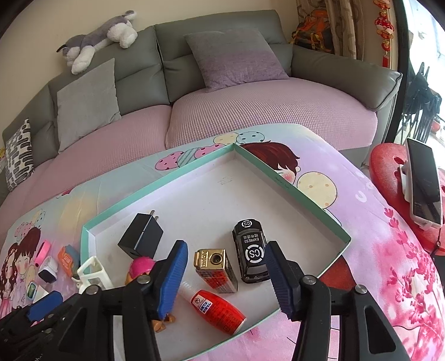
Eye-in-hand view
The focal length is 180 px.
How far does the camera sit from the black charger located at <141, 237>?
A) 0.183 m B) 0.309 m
A
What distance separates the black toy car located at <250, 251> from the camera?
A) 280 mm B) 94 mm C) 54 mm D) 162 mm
D
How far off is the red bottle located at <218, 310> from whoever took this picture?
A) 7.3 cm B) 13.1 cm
B
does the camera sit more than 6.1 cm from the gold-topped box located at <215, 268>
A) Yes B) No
A
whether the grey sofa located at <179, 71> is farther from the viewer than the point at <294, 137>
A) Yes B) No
A
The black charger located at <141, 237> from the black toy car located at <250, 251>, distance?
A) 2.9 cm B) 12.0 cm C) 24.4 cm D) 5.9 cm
B
